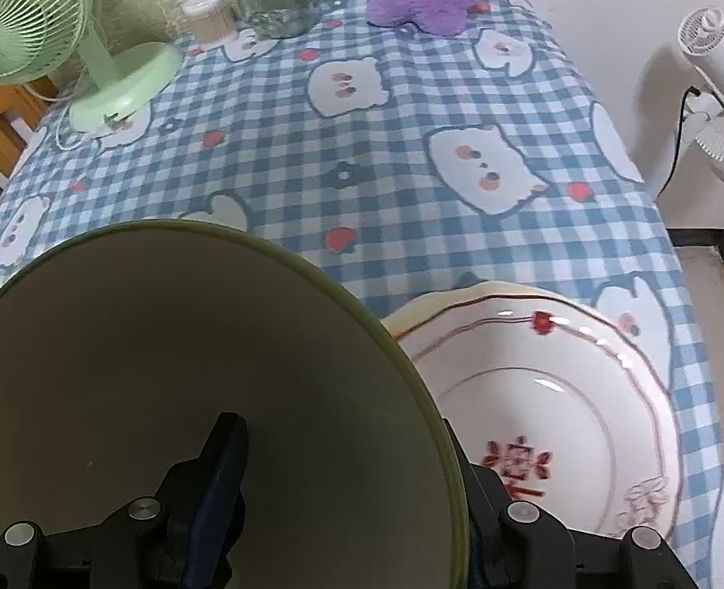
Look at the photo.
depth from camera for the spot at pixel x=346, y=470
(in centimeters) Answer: around 9.7 centimeters
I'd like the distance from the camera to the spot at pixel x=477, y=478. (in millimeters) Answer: around 86 millimeters
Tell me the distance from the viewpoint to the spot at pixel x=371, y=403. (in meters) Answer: around 0.083 meters
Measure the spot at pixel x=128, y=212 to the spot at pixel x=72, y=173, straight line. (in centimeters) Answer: around 13.6 centimeters
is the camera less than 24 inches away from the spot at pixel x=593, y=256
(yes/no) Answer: yes
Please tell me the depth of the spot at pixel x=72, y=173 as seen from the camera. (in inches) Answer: around 15.6 inches
